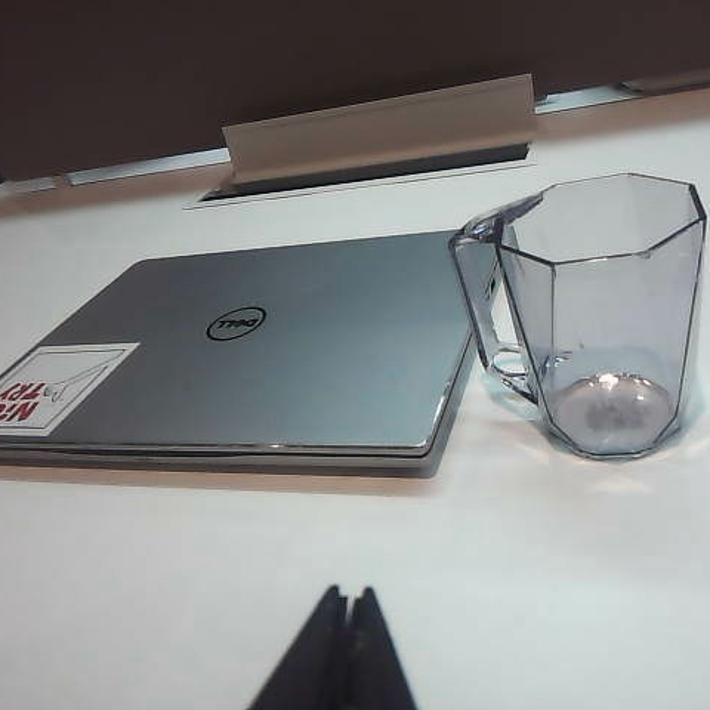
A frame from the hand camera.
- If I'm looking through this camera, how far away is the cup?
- 25.2 centimetres.
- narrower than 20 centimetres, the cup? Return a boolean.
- True
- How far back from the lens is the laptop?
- 40.5 centimetres.
